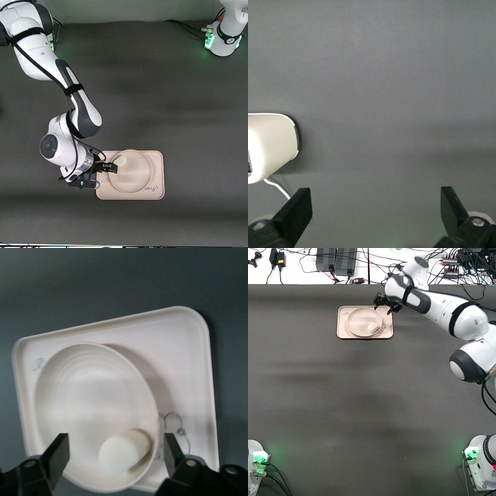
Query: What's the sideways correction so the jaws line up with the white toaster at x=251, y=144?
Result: Maybe 27.6 centimetres left.
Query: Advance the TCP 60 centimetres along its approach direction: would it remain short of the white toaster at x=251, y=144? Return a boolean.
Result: false
